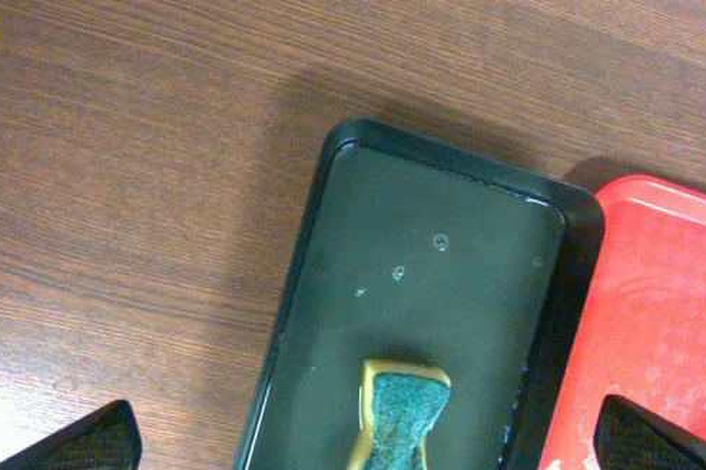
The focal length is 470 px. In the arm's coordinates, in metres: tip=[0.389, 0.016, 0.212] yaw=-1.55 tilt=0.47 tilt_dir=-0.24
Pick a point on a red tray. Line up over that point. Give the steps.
Red tray: at (702, 337)
Going straight down, the gripper lands at: (325, 309)
Error right in the image ≈ 0.289 m
Error up in the image ≈ -0.023 m
Image right, in the arm's axes = (cos(yaw), sin(yaw)) = (cos(-1.55), sin(-1.55)) = (0.021, -1.000)
Image up, in the arm's axes = (-sin(yaw), cos(yaw)) = (1.000, 0.021)
Move = error right × image right + error up × image up = 0.289 × (0.021, -1.000) + (-0.023) × (1.000, 0.021) = (-0.017, -0.289) m
Goal = tip + move = (0.389, 0.016) + (-0.017, -0.289) = (0.372, -0.273) m
Distance to move = √((-0.017)² + (-0.289)²) = 0.289 m
Lined up before moving (within 0.02 m)? 0.289 ≥ 0.02, so no
